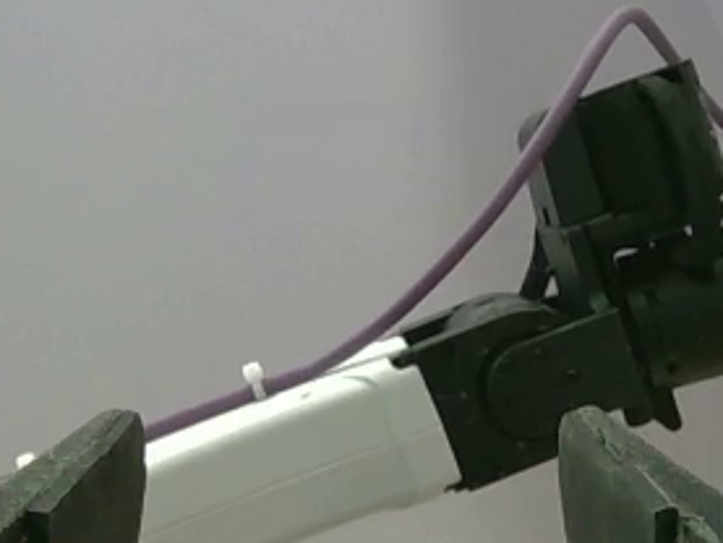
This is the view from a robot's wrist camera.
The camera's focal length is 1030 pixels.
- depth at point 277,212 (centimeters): 79
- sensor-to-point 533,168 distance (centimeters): 39
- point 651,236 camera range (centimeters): 39
